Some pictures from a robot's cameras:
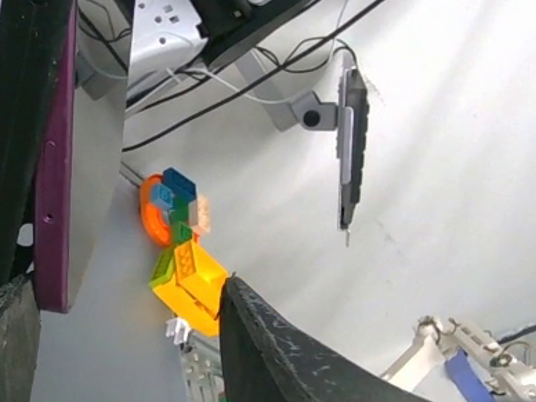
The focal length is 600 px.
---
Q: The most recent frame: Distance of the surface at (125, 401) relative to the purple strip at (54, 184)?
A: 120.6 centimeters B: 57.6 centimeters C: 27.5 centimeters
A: B
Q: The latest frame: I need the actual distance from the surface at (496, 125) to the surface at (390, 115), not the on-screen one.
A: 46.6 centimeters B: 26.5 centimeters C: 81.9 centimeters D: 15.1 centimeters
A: B
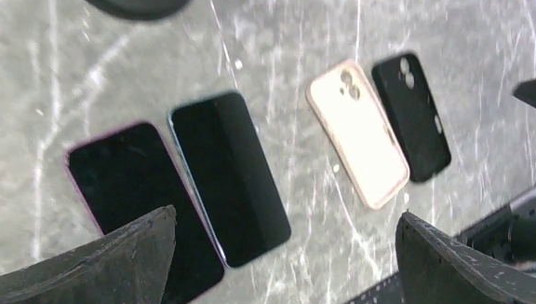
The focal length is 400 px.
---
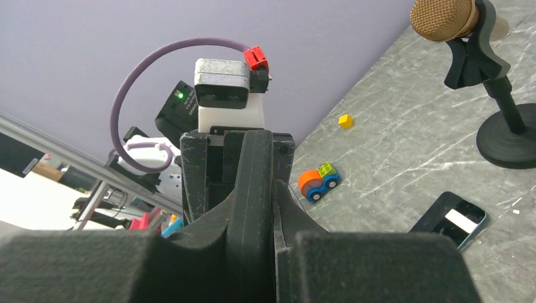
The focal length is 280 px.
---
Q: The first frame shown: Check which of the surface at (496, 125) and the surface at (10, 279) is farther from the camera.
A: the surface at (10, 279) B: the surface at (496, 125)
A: B
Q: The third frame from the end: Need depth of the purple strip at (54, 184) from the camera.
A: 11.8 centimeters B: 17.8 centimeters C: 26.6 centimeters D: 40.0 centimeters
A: A
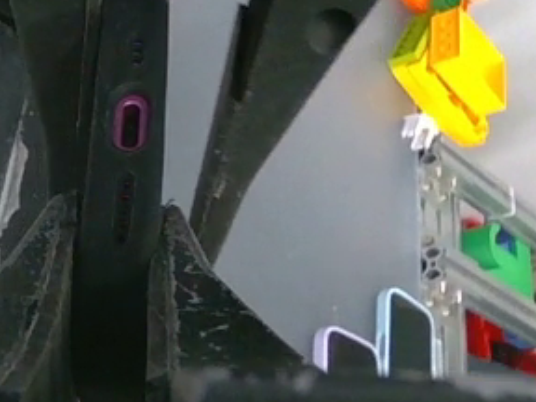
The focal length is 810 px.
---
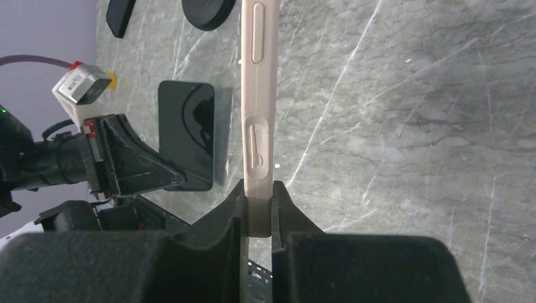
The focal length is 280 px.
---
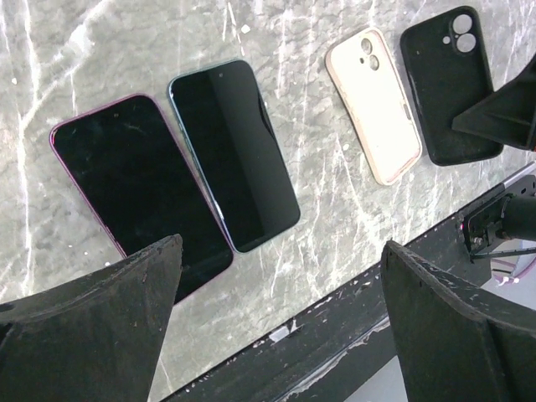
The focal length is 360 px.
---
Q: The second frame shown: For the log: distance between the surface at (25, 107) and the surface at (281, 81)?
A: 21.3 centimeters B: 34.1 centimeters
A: A
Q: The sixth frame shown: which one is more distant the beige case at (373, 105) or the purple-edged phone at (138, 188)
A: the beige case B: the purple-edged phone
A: A
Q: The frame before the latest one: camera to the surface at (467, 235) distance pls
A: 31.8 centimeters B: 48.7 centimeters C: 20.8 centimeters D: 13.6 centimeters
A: C
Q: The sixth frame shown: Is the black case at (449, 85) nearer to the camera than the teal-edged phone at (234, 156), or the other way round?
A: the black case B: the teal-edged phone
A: B
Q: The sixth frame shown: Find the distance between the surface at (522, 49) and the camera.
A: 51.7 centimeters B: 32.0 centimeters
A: A
